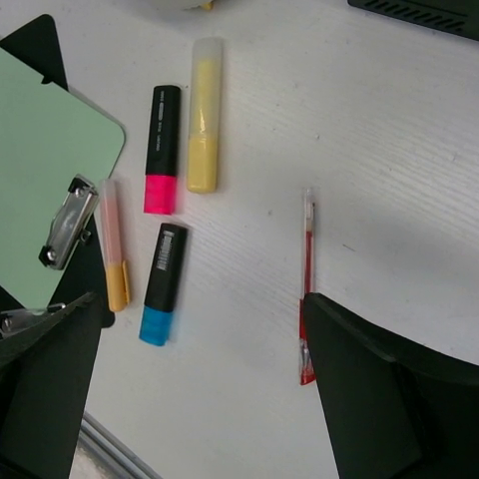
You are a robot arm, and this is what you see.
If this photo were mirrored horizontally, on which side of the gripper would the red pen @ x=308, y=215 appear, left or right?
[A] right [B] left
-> B
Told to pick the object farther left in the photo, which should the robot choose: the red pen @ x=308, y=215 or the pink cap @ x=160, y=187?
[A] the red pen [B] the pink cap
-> B
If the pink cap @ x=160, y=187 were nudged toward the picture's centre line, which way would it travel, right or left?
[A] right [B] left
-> A
